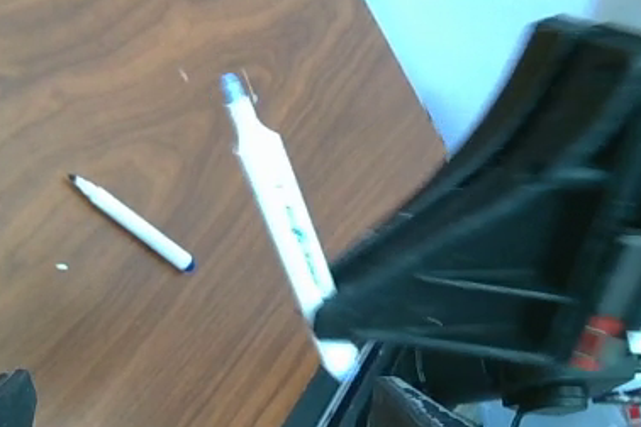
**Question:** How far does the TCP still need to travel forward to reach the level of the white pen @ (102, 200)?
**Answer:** approx. 18.3 centimetres

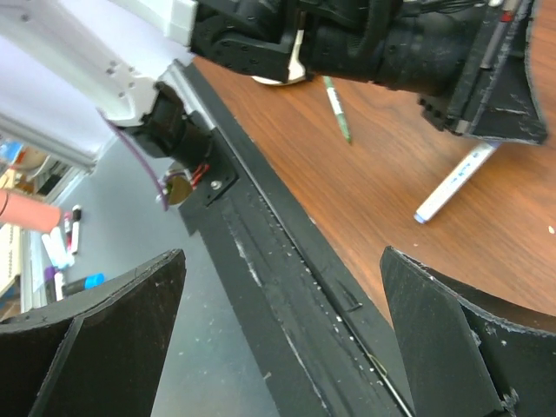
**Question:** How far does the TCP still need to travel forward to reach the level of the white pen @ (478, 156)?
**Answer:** approx. 15.3 centimetres

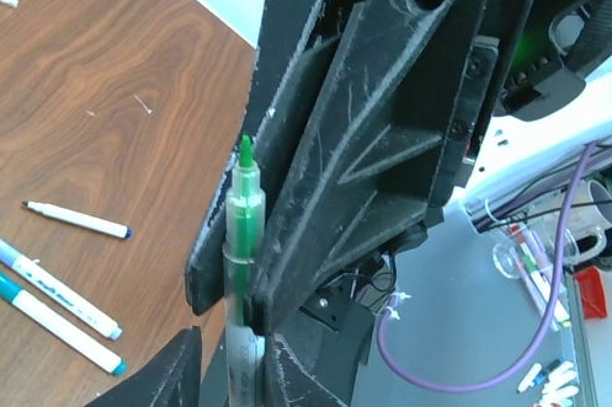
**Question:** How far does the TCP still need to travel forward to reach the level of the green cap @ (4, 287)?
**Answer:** approx. 12.9 centimetres

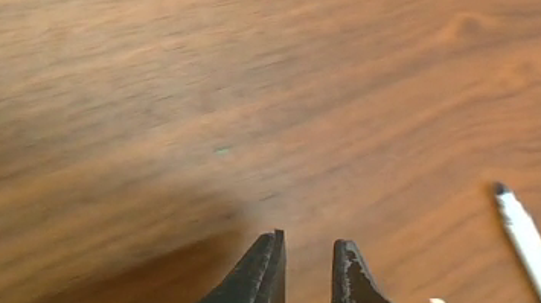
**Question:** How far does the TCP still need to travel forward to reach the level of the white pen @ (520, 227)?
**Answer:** approx. 4.8 centimetres

